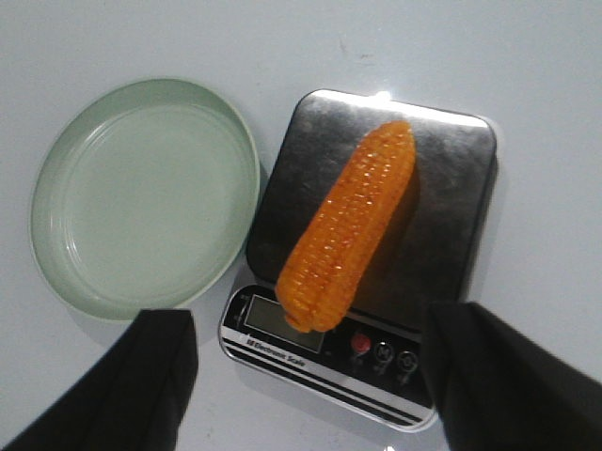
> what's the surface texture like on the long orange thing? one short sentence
It's covered in rows of small kernel-like bumps.
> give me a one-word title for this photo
Weighing
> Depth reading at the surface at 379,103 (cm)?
31.2
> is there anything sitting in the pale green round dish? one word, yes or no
No
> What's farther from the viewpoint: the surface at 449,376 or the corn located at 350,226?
corn located at 350,226
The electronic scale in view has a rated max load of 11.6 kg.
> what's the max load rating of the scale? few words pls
11.6 kg
